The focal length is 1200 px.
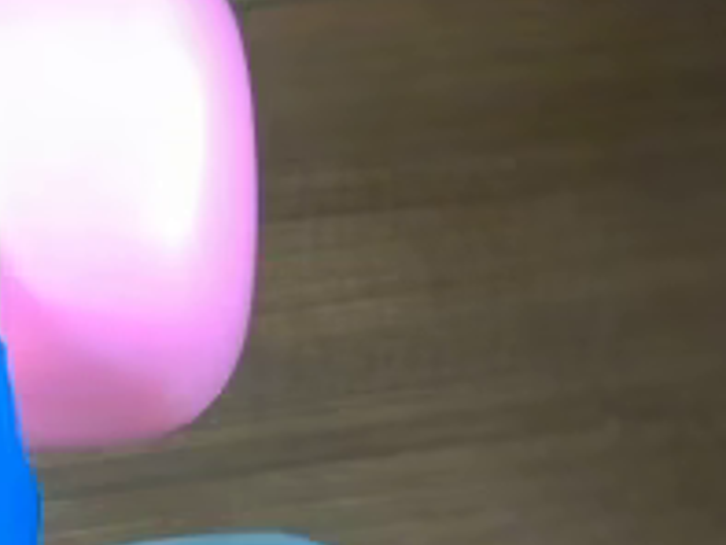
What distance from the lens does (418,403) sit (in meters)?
0.527

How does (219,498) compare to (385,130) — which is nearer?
(219,498)

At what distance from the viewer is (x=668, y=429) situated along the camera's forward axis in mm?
547

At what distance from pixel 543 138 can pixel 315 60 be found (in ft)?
0.376

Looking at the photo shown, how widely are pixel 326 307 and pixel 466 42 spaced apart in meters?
0.176

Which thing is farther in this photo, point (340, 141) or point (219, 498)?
point (340, 141)

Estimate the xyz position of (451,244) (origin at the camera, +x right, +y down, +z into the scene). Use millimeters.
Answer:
(36, -12, 575)

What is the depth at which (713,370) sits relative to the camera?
568mm

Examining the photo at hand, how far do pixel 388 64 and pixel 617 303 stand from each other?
16.0 cm

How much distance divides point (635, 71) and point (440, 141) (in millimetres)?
112

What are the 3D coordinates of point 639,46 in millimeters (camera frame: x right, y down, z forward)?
(131, -112, 663)

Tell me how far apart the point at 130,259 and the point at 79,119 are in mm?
17

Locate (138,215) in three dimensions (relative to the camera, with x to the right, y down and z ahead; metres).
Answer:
(-0.025, -0.006, 0.132)

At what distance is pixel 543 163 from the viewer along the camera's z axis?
2.004 feet

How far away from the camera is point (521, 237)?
1.917ft

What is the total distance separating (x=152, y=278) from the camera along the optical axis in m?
0.134

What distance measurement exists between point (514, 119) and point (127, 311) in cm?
50.2

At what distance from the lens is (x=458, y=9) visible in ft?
2.144

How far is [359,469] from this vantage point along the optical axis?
0.504 meters

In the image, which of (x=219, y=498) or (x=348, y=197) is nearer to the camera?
(x=219, y=498)

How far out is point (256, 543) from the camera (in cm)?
40.2
